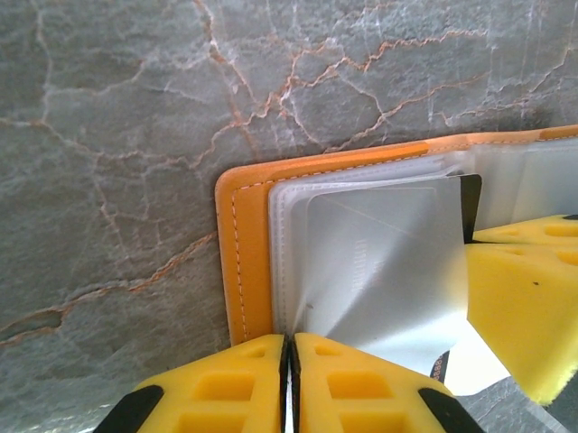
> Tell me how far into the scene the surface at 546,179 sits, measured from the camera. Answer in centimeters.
11.3 centimeters.
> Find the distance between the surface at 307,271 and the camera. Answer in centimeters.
8.8 centimeters.
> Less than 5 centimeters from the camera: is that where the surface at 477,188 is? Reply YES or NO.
NO.
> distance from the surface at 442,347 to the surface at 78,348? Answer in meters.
0.110 meters.
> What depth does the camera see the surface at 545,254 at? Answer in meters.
0.089 meters.
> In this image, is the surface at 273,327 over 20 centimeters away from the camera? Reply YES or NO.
NO.
